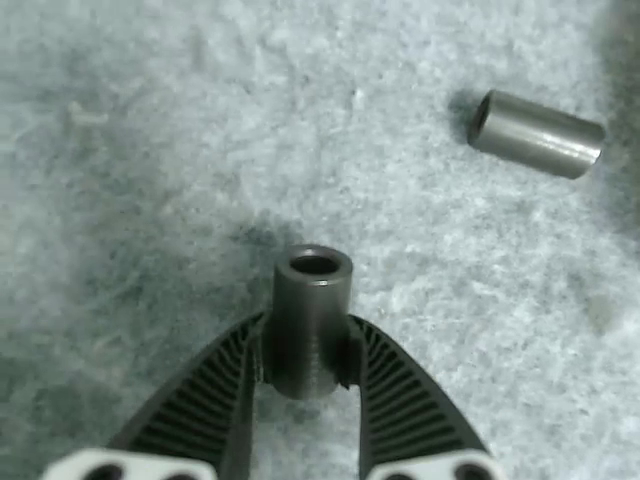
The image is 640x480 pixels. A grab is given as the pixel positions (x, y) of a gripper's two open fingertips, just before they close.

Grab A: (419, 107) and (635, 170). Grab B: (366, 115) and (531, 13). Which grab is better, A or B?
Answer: A

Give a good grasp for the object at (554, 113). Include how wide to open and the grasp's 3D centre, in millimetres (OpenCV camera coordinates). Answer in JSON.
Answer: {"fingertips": [[512, 199], [539, 91]], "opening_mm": 39, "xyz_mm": [61, -30, 140]}

